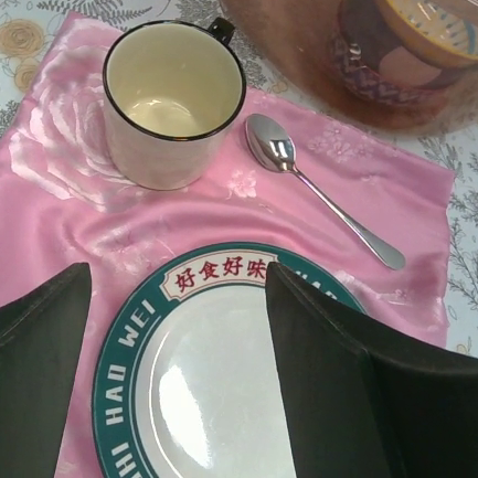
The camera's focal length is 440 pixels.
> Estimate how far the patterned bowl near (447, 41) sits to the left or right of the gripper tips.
Should be 17.9cm right.
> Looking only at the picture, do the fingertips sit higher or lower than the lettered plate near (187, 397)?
In the picture, the fingertips appear higher than the lettered plate near (187, 397).
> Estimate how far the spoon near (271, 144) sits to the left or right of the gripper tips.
Should be 7.1cm right.
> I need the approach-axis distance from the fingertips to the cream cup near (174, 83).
20.5cm forward.
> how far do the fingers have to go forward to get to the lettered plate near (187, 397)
That'd be 0.9cm.
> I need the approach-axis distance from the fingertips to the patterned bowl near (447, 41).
The patterned bowl near (447, 41): 19.6cm.
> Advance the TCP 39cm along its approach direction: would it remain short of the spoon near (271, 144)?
no
